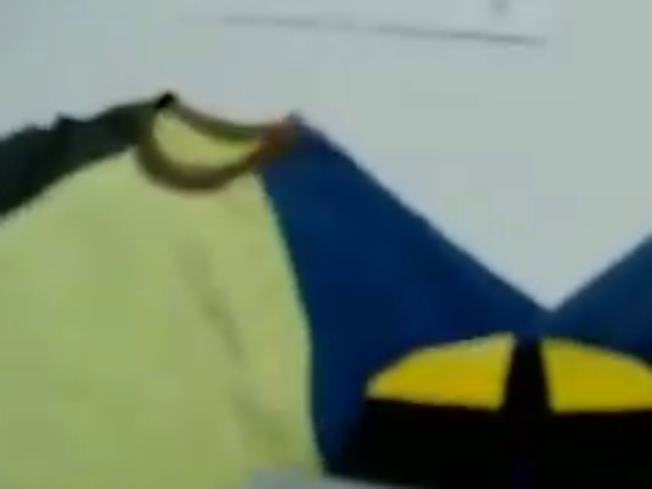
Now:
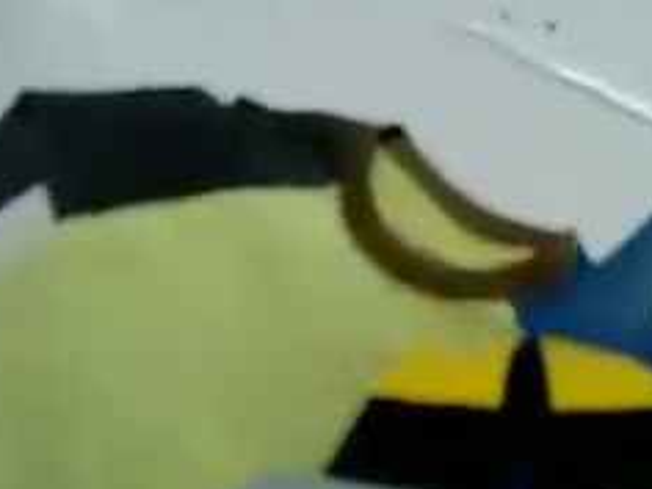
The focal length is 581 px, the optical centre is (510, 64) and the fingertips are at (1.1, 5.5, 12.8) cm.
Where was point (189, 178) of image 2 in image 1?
[30, 185]
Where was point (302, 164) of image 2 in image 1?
[105, 142]
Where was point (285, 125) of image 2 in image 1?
[92, 124]
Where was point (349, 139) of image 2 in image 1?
[136, 115]
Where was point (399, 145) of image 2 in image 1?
[172, 106]
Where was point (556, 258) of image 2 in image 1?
[288, 136]
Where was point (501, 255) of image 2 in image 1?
[244, 149]
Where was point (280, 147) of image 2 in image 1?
[89, 138]
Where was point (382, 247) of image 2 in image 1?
[168, 173]
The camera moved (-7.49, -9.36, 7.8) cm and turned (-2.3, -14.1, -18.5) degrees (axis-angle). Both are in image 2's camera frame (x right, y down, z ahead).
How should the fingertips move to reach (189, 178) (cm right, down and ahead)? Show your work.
Match in image 1: (30, 185)
Lens distortion: too large to triangulate
Estimated depth ~ 30.1 cm
Right of the camera ~ -19.0 cm
Down from the camera ~ 6.7 cm
From the fingertips = (right, down, depth) - fingertips = (-19.0, 6.7, 30.1) - (1.1, 5.5, 12.8) = (-20.1, 1.2, 17.3) cm
Between the fingers? no
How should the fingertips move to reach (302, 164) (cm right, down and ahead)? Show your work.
Match in image 1: (105, 142)
Lens distortion: too large to triangulate
Estimated depth ~ 31.2 cm
Right of the camera ~ -11.8 cm
Down from the camera ~ 5.7 cm
From the fingertips = (right, down, depth) - fingertips = (-11.8, 5.7, 31.2) - (1.1, 5.5, 12.8) = (-12.9, 0.2, 18.4) cm
Between the fingers? no
